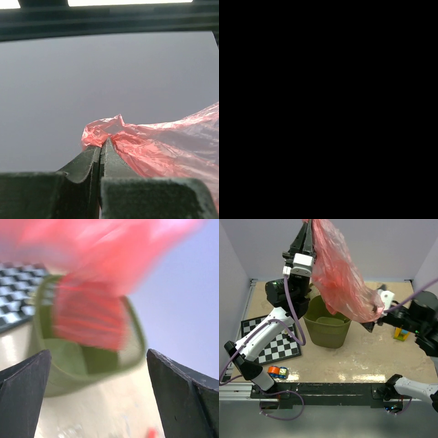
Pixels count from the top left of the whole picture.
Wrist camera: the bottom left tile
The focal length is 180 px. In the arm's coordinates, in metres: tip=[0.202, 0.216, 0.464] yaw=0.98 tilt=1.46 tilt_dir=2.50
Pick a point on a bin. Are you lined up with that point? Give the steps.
Bin: at (74, 378)
Spot straight below the gripper: (28, 417)
Error right in the picture: about 0.036 m
Error up in the picture: about 0.035 m
Picture right, in the arm's axes = (cos(yaw), sin(yaw)) = (cos(0.98), sin(0.98)) = (0.557, 0.830)
Picture up, in the arm's axes = (-sin(yaw), cos(yaw)) = (-0.830, 0.557)
Move = error right * picture right + error up * picture up = 0.036 * (0.557, 0.830) + 0.035 * (-0.830, 0.557) = (-0.009, 0.049) m
Target = tip + move = (0.202, 0.216) + (-0.009, 0.049) = (0.193, 0.265) m
Distance to move = sqrt((-0.009)^2 + 0.049^2) = 0.050 m
Lined up (within 0.02 m)? 0.050 >= 0.02, so no
